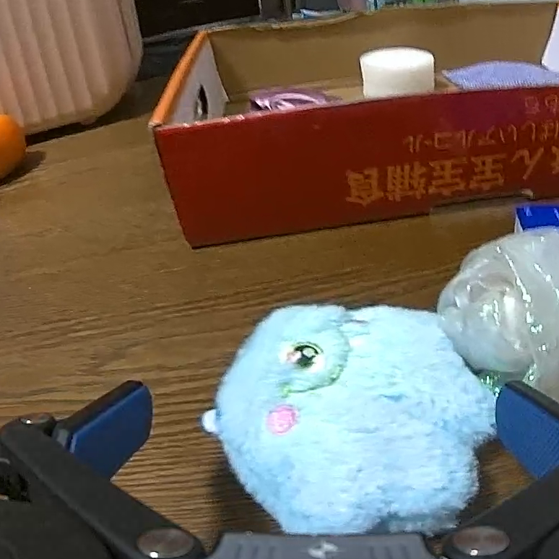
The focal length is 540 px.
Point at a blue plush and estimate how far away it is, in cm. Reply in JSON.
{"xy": [354, 422], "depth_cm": 14.2}
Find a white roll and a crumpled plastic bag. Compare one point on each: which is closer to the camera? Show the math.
White roll: pixel (396, 71), depth ≈ 40.4 cm
Crumpled plastic bag: pixel (539, 313), depth ≈ 14.9 cm
Compare the depths: 14.9 < 40.4
Closer to the camera: crumpled plastic bag
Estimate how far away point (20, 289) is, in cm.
27.2
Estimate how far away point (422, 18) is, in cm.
43.3
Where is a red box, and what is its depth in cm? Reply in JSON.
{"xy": [401, 162], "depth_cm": 26.2}
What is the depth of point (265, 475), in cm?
14.0
